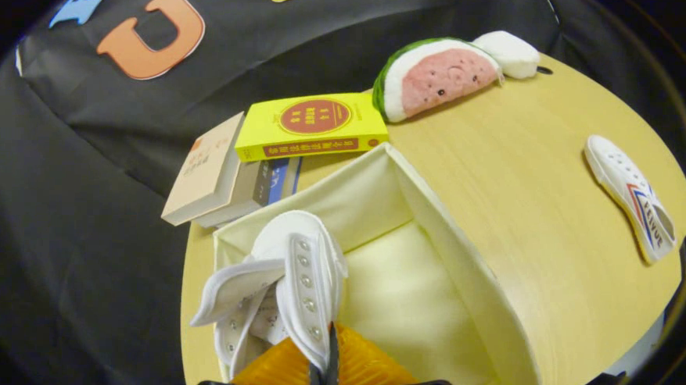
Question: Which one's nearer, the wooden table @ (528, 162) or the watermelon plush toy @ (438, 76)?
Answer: wooden table

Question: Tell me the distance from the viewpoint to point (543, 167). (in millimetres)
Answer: 291

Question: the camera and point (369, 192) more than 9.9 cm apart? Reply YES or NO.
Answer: YES.

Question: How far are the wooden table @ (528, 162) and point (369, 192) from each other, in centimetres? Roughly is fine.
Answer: 28

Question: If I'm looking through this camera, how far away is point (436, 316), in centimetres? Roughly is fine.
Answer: 23

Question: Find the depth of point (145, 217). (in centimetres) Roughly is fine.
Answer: 66

